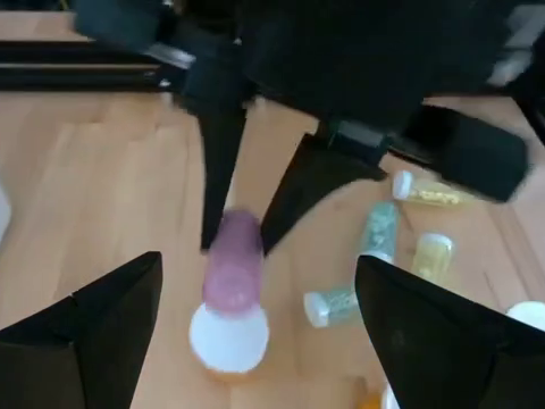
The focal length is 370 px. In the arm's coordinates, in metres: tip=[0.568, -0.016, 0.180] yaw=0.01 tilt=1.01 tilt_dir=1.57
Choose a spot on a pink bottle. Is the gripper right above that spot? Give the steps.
Pink bottle: at (237, 240)
Going straight down, the gripper lands at: (245, 371)
Gap right in the picture ≈ -0.005 m
Gap up in the picture ≈ 0.047 m
Picture right, in the arm's axes = (cos(yaw), sin(yaw)) = (cos(0.01), sin(0.01)) = (1.000, 0.010)
Picture up, in the arm's axes = (-sin(yaw), cos(yaw)) = (-0.010, 1.000)
Move = gap right * picture right + gap up * picture up = -0.005 * (1.000, 0.010) + 0.047 * (-0.010, 1.000) = (-0.005, 0.047) m
Goal = tip + move = (0.568, -0.016) + (-0.005, 0.047) = (0.563, 0.031) m
Length of the move = sqrt((-0.005)^2 + 0.047^2) = 0.047 m
Lined up (within 0.02 m)? 0.047 >= 0.02, so no
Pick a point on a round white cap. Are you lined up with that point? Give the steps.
Round white cap: at (537, 314)
Going straight down, the gripper lands at: (245, 371)
Gap right in the picture ≈ 0.173 m
Gap up in the picture ≈ 0.030 m
Picture right, in the arm's axes = (cos(yaw), sin(yaw)) = (cos(0.01), sin(0.01)) = (1.000, 0.010)
Picture up, in the arm's axes = (-sin(yaw), cos(yaw)) = (-0.010, 1.000)
Move = gap right * picture right + gap up * picture up = 0.173 * (1.000, 0.010) + 0.030 * (-0.010, 1.000) = (0.173, 0.032) m
Goal = tip + move = (0.568, -0.016) + (0.173, 0.032) = (0.741, 0.016) m
Length of the move = sqrt(0.173^2 + 0.032^2) = 0.176 m
Lined up (within 0.02 m)? 0.176 >= 0.02, so no
